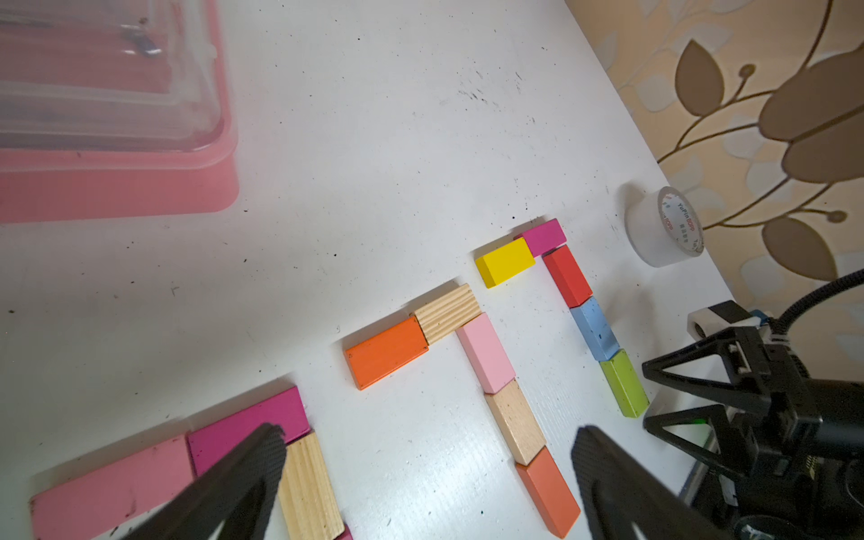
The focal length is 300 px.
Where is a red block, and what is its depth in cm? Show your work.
Position in the image: (574, 287)
Endpoints: (554, 251), (582, 303)
Span in the image = √((582 − 554)² + (303 − 251)²) = 59 px
Physical span ≈ 6.1 cm
Depth = focal length × physical span / span in the image = 300 × 6.1 / 59 = 31.0 cm
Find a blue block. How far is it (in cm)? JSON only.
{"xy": [589, 316], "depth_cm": 32.9}
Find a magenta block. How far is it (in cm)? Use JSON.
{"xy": [280, 411], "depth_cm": 19.0}
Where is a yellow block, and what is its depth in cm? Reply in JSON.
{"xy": [511, 259], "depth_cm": 30.3}
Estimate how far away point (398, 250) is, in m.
0.271
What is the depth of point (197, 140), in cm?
15.7
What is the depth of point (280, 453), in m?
0.094
